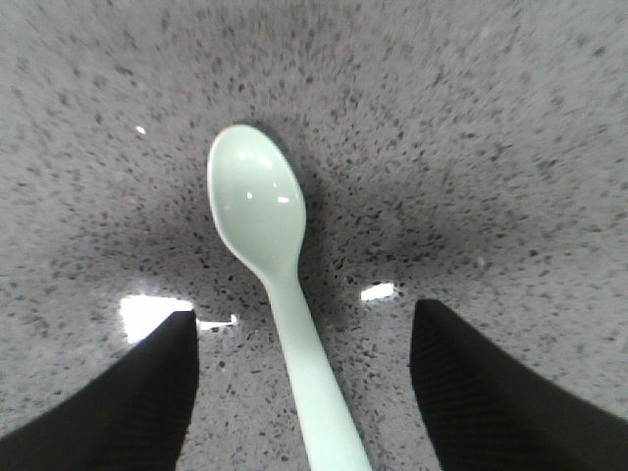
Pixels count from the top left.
Length of the straight line joining the spoon seen at (x=260, y=210) and the spot at pixel (x=108, y=306), in cm? Roughly is fine. Answer in a sentence.
Answer:
The estimated distance from the spot at pixel (x=108, y=306) to the spoon seen at (x=260, y=210) is 7 cm.
What's the camera depth reading for the spoon seen at (x=260, y=210), in cm? Roughly is fine. Answer in a sentence.
Answer:
The distance from the camera to the spoon seen at (x=260, y=210) is 18 cm.
Are the camera and the spot at pixel (x=323, y=213) less than 10 cm apart? Answer yes or no.
Answer:
no
How far are the spot at pixel (x=598, y=137) and the spot at pixel (x=332, y=252) from each other, in cm? Roughly is fine. Answer in a sentence.
Answer:
In the real scene, the spot at pixel (x=598, y=137) and the spot at pixel (x=332, y=252) are separated by 12 cm, point to point.
Can you tell how far the spot at pixel (x=108, y=306) is from the camera, in cm? Roughly is fine. Tell me briefly.
Answer:
The spot at pixel (x=108, y=306) sits 18 cm from the camera.
What's the distance to the spot at pixel (x=71, y=151) from the camera position, in cm? Roughly is fine. Answer in a sentence.
Answer:
From the look of it, the spot at pixel (x=71, y=151) is 18 cm from the camera.
